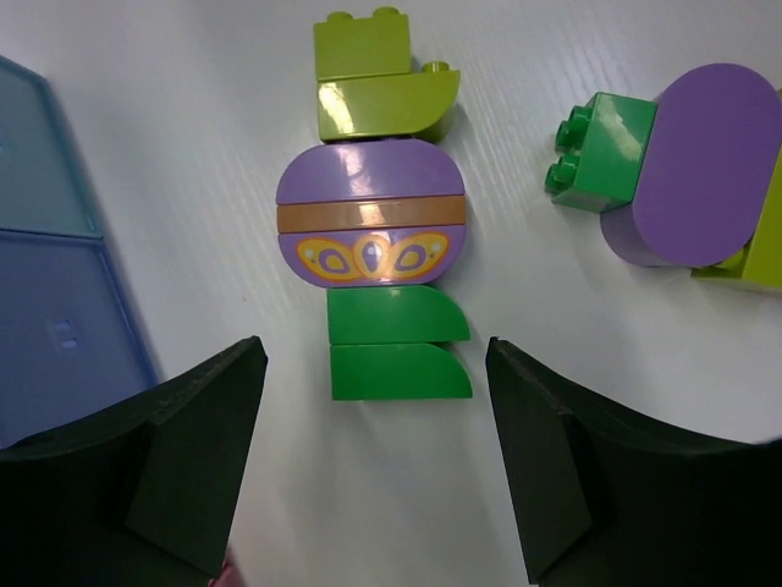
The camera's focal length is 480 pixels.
Hooking the dark green lego at (604, 137) and towing it rightward across the picture would take it which way, away from the centre or toward the centre?
away from the centre
If the robot grabbed at the view's centre and missed the purple lego at (693, 213), on which side of the purple lego at (693, 213) did that attempt land, right or left?
left
Someone sees this photo reflected in a mirror. Which half, left or right, should they look at to find the dark green lego at (604, 137)?
left
